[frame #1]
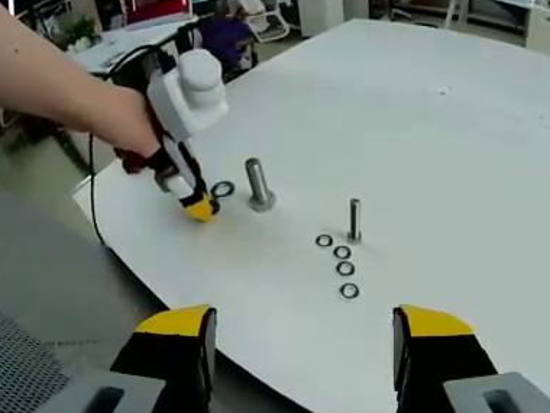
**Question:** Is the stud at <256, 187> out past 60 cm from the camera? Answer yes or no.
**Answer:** No

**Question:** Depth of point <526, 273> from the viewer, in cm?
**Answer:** Point <526, 273> sits about 24.0 cm away.

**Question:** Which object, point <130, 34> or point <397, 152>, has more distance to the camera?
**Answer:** Point <130, 34> lies farther out.

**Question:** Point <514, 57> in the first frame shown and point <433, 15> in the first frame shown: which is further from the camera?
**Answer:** The farther one is point <433, 15> in the first frame shown.

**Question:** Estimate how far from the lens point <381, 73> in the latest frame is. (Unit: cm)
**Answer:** Estimated at 62.0 cm.

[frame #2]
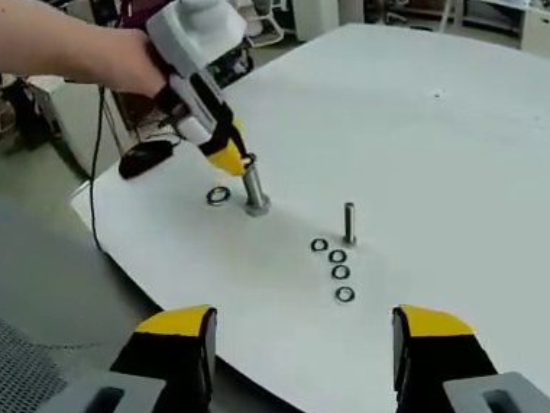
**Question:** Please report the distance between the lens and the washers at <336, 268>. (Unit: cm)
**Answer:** Roughly 30.9 cm from the viewpoint.

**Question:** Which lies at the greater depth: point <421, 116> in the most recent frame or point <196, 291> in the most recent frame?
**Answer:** Point <421, 116> in the most recent frame sits farther back.

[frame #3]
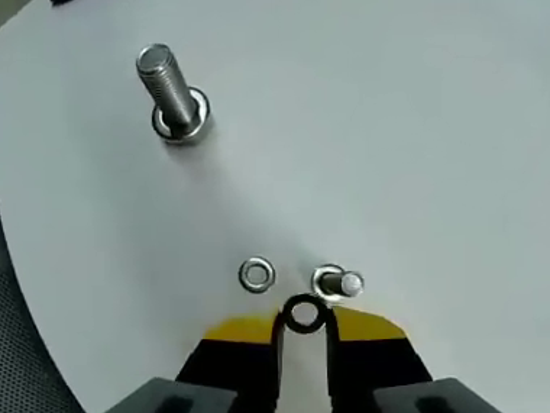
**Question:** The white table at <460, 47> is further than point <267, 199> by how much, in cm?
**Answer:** Depth difference is 2.6 cm.

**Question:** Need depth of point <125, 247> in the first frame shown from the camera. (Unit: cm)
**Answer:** I'd estimate 37.9 cm.

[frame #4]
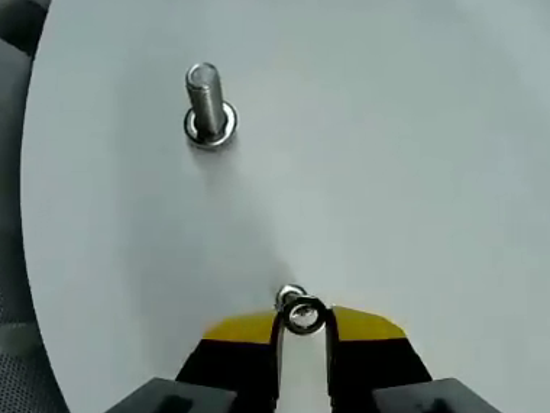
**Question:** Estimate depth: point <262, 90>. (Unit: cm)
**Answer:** It's roughly 22.4 cm from the lens.

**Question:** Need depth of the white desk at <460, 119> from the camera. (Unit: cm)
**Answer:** That's 23.3 cm.

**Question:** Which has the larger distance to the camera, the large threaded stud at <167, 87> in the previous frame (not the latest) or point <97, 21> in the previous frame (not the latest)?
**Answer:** The more distant is point <97, 21> in the previous frame (not the latest).

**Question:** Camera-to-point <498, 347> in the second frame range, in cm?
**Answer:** 20.4 cm or so.

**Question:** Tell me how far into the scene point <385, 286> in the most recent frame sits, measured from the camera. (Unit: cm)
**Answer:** Estimated at 19.2 cm.

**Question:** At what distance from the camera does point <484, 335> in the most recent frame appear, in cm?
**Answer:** Estimated at 18.5 cm.

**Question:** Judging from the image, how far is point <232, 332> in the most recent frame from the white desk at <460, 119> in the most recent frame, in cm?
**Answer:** About 25.9 cm.

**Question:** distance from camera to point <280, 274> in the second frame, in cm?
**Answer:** Roughly 31.8 cm.

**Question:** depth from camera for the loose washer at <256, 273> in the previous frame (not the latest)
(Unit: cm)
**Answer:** About 16.2 cm.

